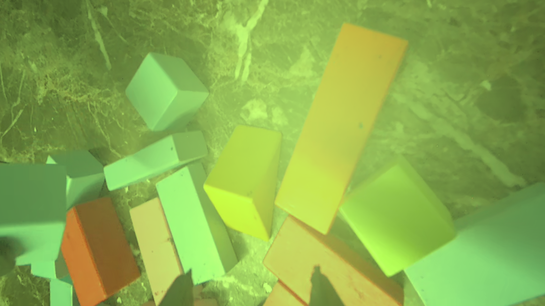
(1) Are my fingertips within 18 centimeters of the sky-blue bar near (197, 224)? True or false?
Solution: True
